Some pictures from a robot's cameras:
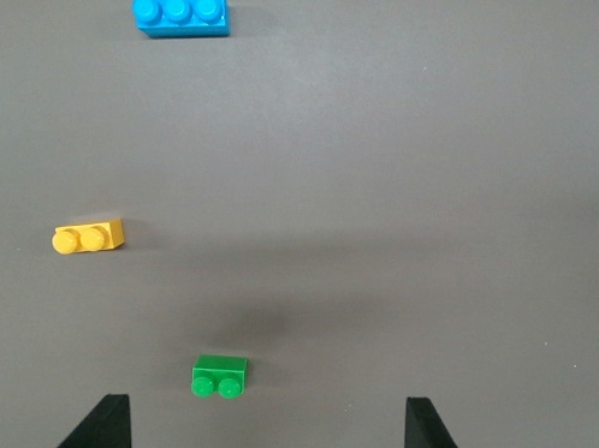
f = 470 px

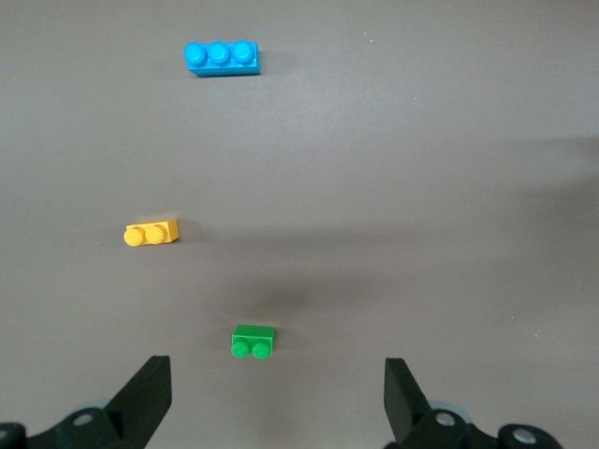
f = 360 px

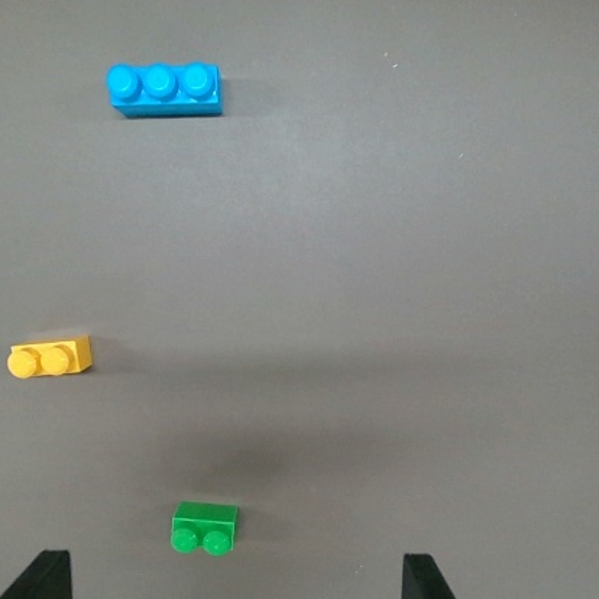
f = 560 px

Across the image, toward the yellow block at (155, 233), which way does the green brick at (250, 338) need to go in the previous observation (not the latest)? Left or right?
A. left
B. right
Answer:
A
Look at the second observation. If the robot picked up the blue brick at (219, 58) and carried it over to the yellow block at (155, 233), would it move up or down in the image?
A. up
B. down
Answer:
B
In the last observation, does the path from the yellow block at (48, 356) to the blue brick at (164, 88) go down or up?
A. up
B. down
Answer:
A
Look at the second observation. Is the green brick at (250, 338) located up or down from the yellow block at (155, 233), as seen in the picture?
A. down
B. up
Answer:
A
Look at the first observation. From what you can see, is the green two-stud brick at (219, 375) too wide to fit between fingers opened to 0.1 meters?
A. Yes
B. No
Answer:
B
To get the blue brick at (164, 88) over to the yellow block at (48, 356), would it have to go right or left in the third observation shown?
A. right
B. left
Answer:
B
